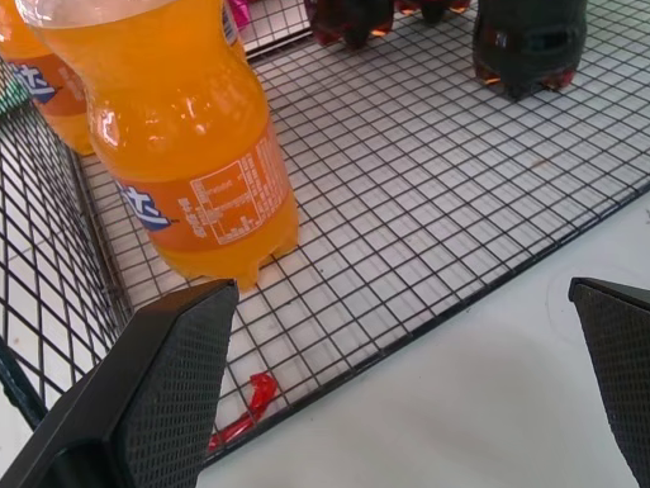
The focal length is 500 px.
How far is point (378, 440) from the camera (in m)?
0.158
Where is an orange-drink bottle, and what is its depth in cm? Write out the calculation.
Location: (183, 131)
Edge pixels: (91, 141), (244, 57)
Size in pixels = sqrt((244 - 91)^2 + (141 - 57)^2) = 175 px
Physical size: about 6.0 cm
Distance = focal length * physical size / size in pixels = 500 * 6.0 / 175 = 17.1 cm
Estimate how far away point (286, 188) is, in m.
0.200
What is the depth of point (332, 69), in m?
0.330
